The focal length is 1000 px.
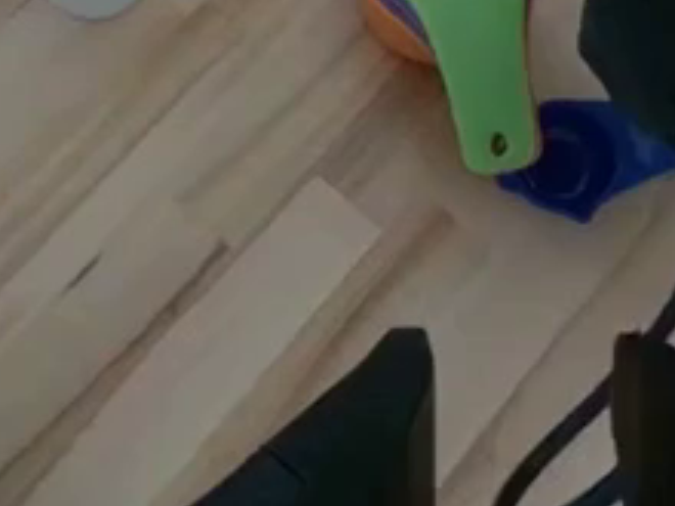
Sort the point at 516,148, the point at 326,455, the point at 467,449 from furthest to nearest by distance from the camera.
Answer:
1. the point at 467,449
2. the point at 516,148
3. the point at 326,455

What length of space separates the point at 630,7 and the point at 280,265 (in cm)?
21.3

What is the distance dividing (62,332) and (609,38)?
27.5 centimetres

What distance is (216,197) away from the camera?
1.535 feet

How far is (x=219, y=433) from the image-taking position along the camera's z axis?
450 millimetres

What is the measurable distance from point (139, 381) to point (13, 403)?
0.177ft

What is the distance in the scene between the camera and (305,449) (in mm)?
76

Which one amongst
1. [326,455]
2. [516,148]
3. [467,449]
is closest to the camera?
[326,455]

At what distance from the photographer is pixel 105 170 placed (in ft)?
1.543

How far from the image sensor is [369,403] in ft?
0.278

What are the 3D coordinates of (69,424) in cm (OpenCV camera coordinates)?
(-11.5, 7.5, 45.1)

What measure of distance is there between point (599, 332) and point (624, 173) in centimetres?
7.5

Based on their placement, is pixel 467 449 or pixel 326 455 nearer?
pixel 326 455

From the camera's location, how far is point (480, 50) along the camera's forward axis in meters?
0.410

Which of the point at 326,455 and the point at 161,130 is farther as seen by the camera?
the point at 161,130

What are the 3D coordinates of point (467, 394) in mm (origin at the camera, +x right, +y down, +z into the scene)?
(60, 64, 452)

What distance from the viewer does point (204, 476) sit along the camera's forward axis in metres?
0.447

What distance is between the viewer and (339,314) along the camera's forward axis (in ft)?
1.504

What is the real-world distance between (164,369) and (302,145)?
0.393ft

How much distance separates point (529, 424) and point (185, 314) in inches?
6.42

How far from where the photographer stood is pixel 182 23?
0.482 m

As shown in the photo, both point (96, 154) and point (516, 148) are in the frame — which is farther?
point (96, 154)

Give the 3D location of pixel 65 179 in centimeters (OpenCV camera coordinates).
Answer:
(-12.3, -3.4, 47.0)
